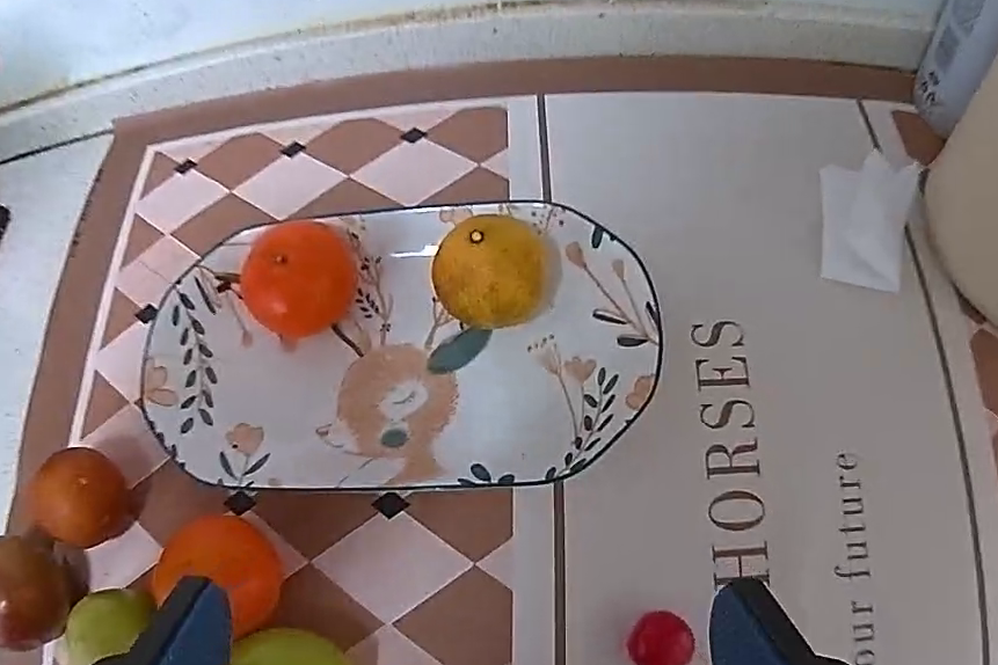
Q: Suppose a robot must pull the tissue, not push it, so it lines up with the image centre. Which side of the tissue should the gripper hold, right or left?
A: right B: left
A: B
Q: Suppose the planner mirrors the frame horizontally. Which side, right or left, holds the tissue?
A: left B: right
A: A
